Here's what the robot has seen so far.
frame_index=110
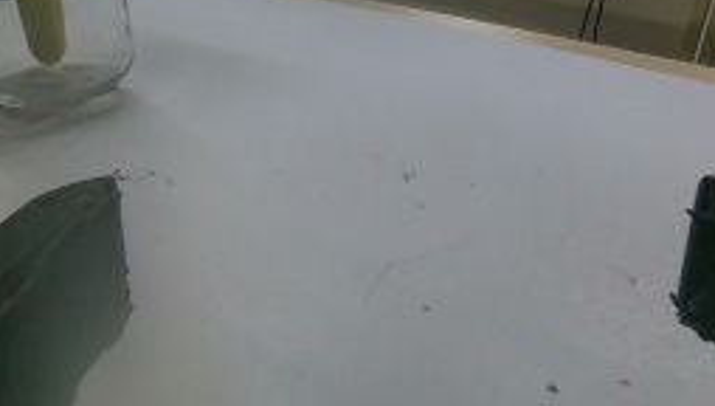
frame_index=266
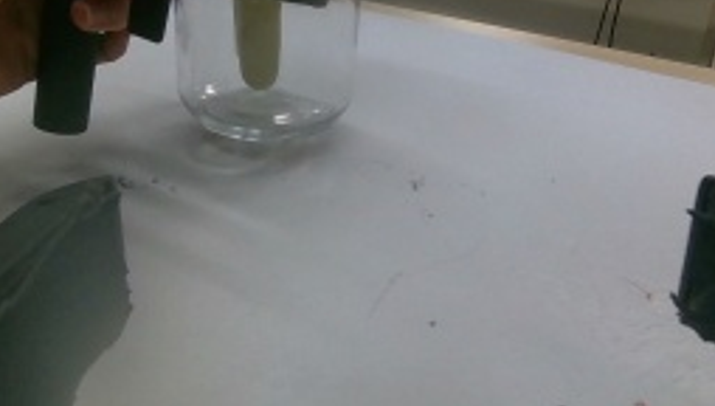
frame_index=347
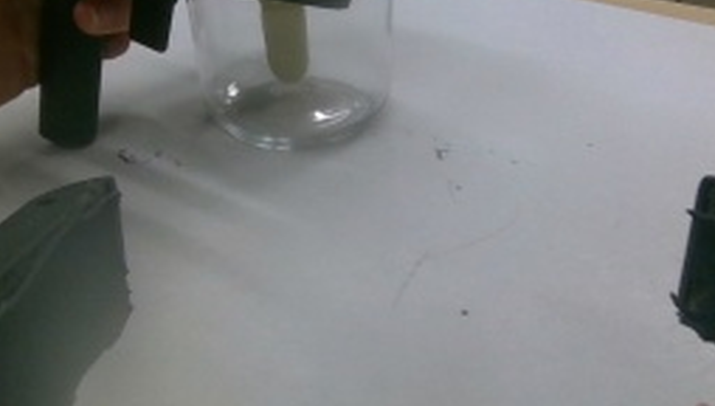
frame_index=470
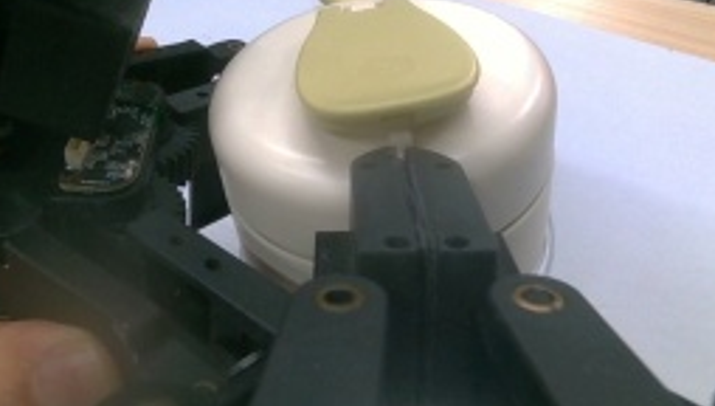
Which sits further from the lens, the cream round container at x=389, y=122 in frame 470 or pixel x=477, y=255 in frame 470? the cream round container at x=389, y=122 in frame 470
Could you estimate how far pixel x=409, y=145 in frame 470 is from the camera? 9.8 centimetres
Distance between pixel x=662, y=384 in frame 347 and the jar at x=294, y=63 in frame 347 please 16.0 centimetres
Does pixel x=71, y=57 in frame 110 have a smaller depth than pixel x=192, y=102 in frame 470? no
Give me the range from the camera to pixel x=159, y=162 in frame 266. 28.8 centimetres
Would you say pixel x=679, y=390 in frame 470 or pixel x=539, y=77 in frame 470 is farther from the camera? pixel x=679, y=390 in frame 470
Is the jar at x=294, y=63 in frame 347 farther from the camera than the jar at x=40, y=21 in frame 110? no
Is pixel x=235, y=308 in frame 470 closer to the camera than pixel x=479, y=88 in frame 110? yes
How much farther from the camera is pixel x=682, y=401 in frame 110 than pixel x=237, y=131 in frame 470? 5.6 centimetres
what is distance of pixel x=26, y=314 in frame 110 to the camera 6.6 centimetres
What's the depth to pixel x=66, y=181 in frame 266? 27.2 centimetres
